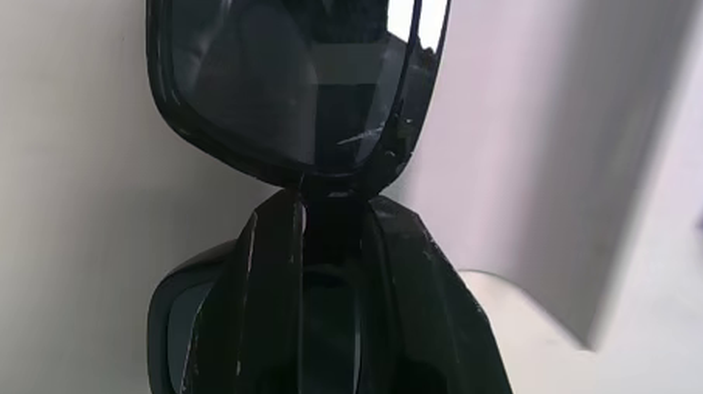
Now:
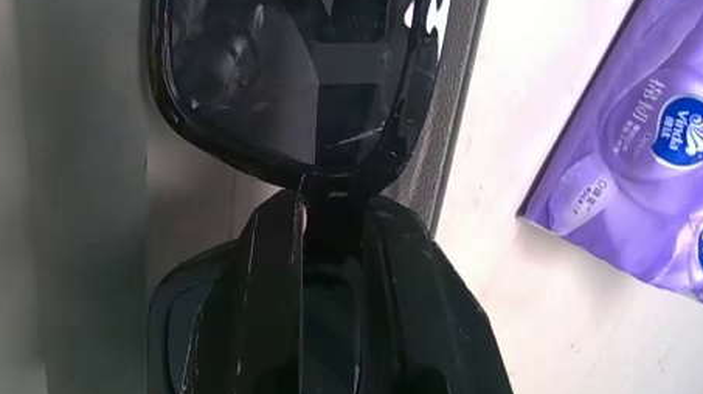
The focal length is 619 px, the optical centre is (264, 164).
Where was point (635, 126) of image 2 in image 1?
out of view
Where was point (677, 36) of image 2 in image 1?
out of view
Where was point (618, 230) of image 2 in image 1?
out of view
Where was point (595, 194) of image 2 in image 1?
out of view
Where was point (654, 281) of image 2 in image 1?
out of view
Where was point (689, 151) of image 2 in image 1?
out of view
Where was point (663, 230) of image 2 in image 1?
out of view
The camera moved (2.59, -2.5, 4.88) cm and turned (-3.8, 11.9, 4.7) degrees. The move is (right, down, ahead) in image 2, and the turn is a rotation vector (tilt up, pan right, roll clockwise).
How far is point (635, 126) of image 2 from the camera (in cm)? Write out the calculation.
In image 1: out of view, so can't triangulate
Estimated depth ≈ 23.4 cm
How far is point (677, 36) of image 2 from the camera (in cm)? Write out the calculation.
In image 1: out of view, so can't triangulate
Estimated depth ≈ 23.0 cm
